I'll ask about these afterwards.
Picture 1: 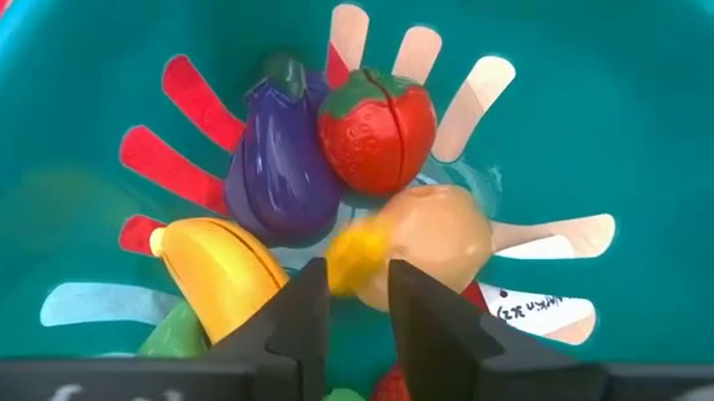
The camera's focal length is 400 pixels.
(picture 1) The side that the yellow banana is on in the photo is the left.
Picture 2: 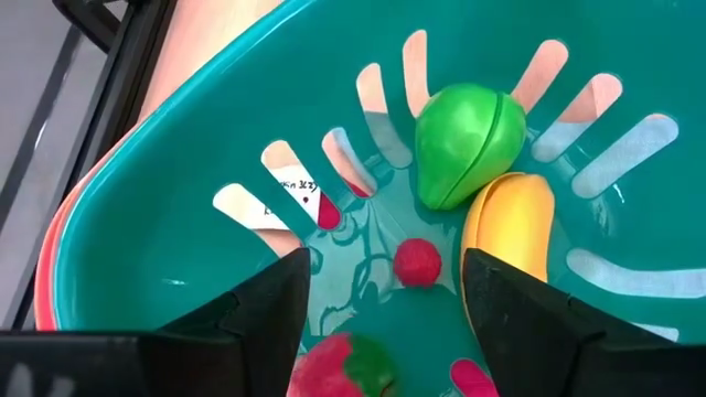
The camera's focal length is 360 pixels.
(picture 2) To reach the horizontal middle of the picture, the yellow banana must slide left.
